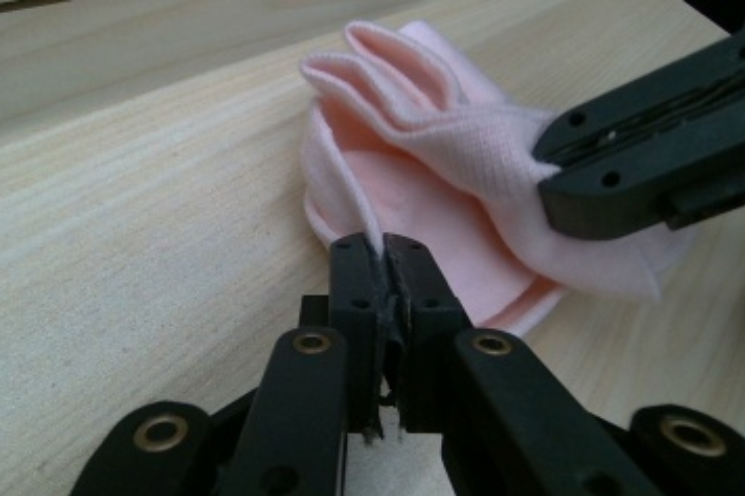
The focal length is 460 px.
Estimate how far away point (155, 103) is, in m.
0.128
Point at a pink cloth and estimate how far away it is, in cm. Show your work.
Location: (421, 170)
Opposite edges: (318, 92), (598, 292)
Size in the image = √((598 − 318)² + (292 − 92)²) = 344 px
Actual size ≈ 8.1 cm
Distance from the camera = focal length × actual size / size in the image = 460 × 8.1 / 344 = 10.8 cm
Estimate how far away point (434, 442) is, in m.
0.095
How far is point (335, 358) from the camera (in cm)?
6.2
